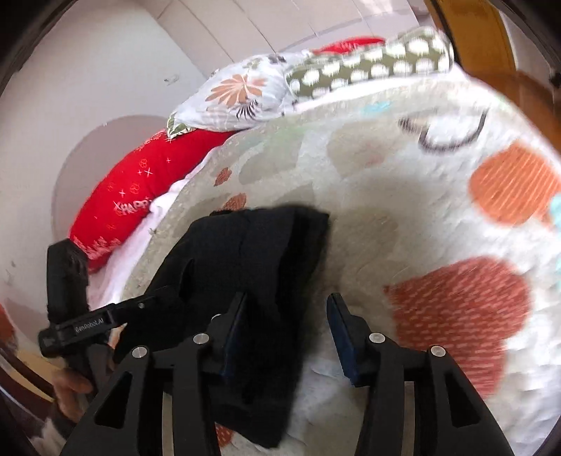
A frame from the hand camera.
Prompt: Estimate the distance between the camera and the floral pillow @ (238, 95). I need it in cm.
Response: 50.0 centimetres

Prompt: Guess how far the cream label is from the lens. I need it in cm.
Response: no cream label in view

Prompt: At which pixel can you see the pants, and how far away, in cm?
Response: (252, 253), 14.0 centimetres

